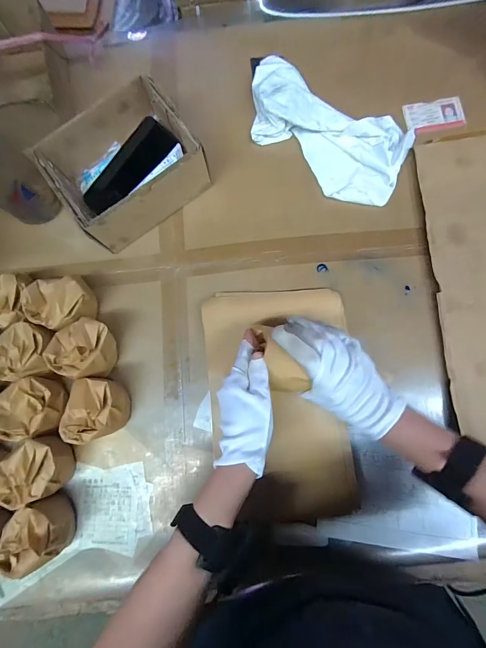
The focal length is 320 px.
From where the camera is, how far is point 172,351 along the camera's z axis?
0.487 meters

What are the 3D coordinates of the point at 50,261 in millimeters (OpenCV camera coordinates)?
(-359, -116, 589)

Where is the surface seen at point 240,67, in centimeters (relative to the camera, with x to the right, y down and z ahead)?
(-0.5, -43.9, 54.0)

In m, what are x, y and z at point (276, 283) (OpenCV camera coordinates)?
(0.051, -0.063, 0.486)

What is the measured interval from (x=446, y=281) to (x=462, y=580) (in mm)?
396

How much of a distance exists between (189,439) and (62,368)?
20.4 centimetres

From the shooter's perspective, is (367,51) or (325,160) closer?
(325,160)

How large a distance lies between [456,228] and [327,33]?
1.333ft

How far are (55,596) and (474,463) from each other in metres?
0.561

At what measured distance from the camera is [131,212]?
17.38 inches

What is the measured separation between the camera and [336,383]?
0.354 meters

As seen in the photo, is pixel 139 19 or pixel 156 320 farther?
pixel 139 19

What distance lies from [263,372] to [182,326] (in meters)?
0.182

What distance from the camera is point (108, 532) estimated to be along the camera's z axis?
0.452 meters

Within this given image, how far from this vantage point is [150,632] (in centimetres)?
25.8

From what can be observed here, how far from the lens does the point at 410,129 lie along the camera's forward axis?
1.607 ft

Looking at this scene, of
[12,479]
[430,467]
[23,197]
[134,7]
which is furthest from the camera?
[134,7]

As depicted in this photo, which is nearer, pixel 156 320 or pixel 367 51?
pixel 156 320

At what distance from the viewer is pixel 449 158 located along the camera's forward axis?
0.479 metres

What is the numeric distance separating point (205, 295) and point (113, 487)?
0.315 meters

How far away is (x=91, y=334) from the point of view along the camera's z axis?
0.432 metres

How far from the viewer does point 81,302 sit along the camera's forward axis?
45.2 centimetres

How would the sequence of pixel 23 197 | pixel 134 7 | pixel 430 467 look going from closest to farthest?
pixel 430 467
pixel 23 197
pixel 134 7
